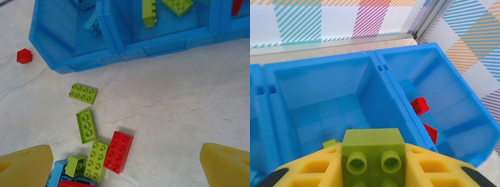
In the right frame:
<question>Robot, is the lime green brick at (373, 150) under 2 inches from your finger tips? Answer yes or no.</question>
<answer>yes</answer>
